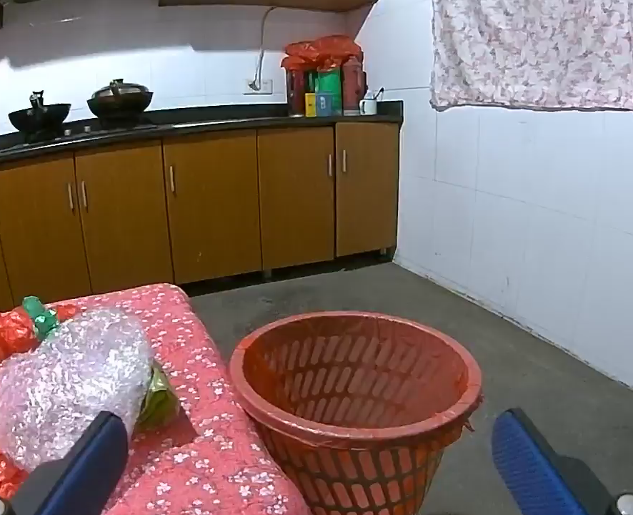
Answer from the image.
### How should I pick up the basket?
Grip it by its rim and lift it steadily, keeping it upright.

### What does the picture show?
A kitchen with a red plastic basket beside a cloth-covered surface holding plastic bags, with wooden cabinets and pans on a counter behind.

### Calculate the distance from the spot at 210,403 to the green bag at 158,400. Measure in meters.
0.07 m.

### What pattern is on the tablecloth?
Small white flowers

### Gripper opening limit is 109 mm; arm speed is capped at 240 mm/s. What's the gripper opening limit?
The gripper opening limit is 109 mm.

